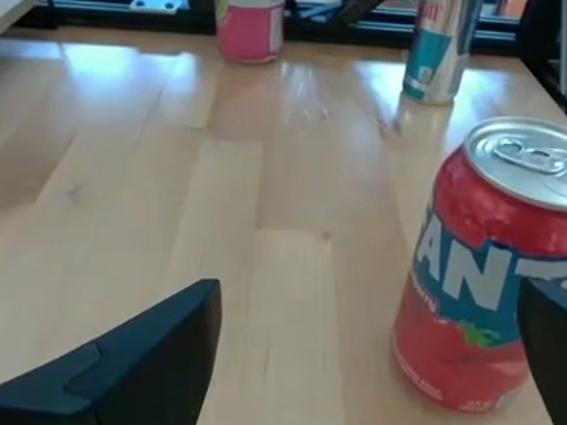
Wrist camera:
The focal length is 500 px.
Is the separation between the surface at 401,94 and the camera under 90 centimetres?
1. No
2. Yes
2.
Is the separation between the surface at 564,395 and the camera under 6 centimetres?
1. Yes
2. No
2.
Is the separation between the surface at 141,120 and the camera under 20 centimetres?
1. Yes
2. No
2.
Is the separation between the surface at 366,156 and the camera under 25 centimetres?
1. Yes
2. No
2.
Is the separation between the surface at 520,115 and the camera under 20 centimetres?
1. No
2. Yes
1.
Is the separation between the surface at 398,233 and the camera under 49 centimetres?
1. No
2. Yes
2.
